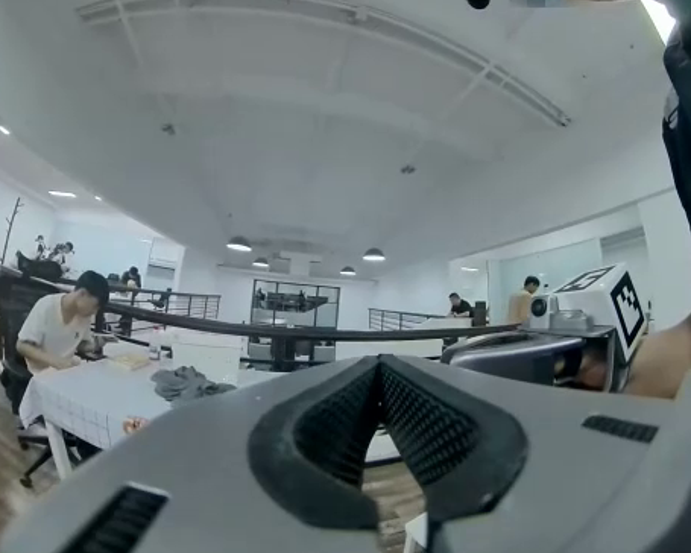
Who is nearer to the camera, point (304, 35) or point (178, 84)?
Point (304, 35) is closest.
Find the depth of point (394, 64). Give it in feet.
I'd estimate 5.8 feet.
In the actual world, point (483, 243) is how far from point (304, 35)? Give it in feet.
About 12.6 feet, straight-line.
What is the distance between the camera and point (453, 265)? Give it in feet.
Approximately 15.5 feet.
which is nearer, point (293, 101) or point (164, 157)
That would be point (293, 101).
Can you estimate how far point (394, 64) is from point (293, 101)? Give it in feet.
They're about 4.2 feet apart.
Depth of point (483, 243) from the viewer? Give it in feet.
About 11.2 feet.
